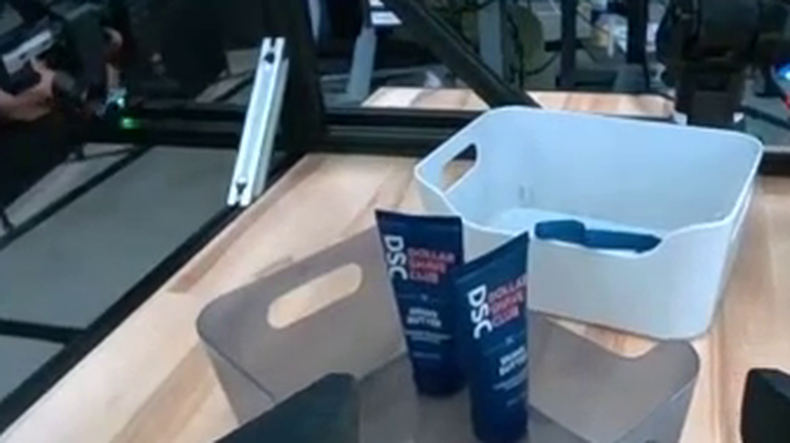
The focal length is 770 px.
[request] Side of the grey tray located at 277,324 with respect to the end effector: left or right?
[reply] left
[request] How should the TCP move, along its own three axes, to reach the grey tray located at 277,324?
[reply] Left by 12.2 centimetres, down by 10.2 centimetres, forward by 26.2 centimetres.
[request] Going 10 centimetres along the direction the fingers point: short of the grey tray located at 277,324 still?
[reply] Yes.
